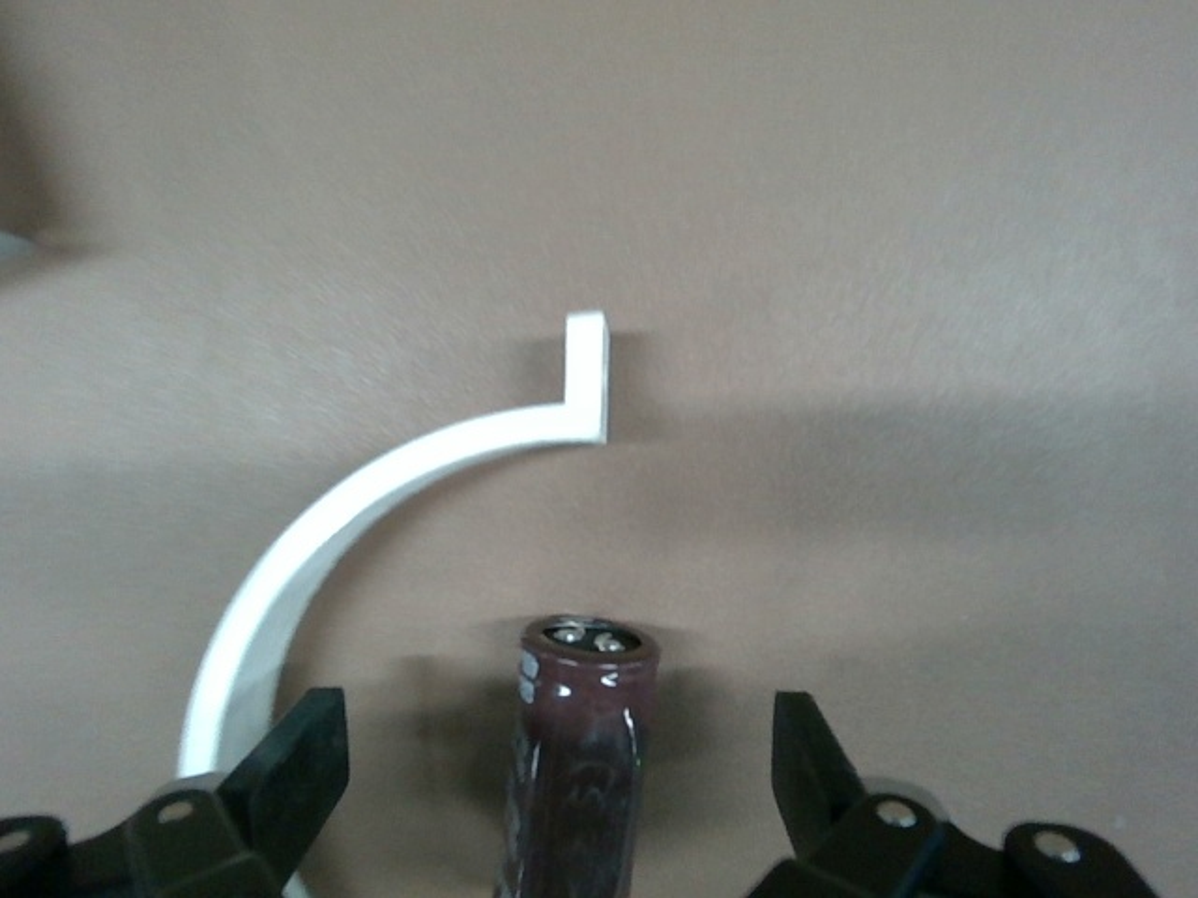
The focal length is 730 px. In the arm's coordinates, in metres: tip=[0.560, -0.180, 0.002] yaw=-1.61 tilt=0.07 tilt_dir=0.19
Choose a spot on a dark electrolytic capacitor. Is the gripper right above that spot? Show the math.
Dark electrolytic capacitor: at (584, 751)
Going straight down, the gripper lands at: (559, 731)
Gap right in the picture ≈ 0.007 m
Gap up in the picture ≈ 0.004 m
Picture right, in the arm's axes = (cos(yaw), sin(yaw)) = (cos(-1.61), sin(-1.61)) = (-0.039, -0.999)
Picture up, in the arm's axes = (-sin(yaw), cos(yaw)) = (0.999, -0.039)
Move = gap right * picture right + gap up * picture up = 0.007 * (-0.039, -0.999) + 0.004 * (0.999, -0.039) = (0.004, -0.007) m
Target = tip + move = (0.560, -0.180) + (0.004, -0.007) = (0.564, -0.187) m
Distance to move = sqrt(0.004^2 + (-0.007)^2) = 0.008 m
Lined up (within 0.02 m)? 0.008 < 0.02, so yes
